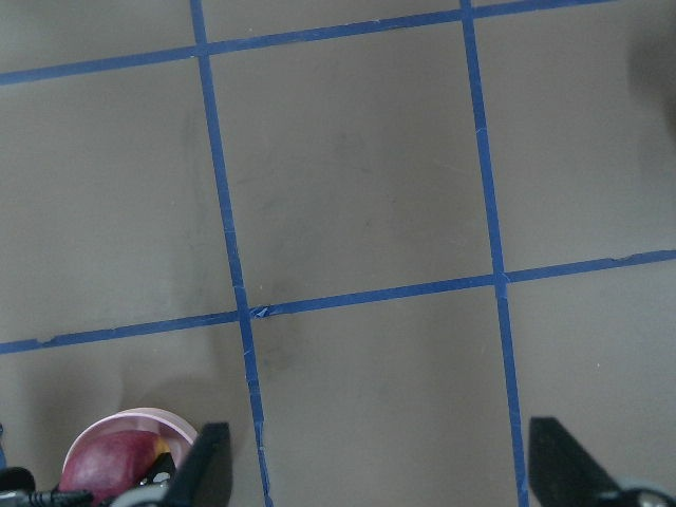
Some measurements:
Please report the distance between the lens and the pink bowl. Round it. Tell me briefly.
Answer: It's roughly 0.42 m from the lens.
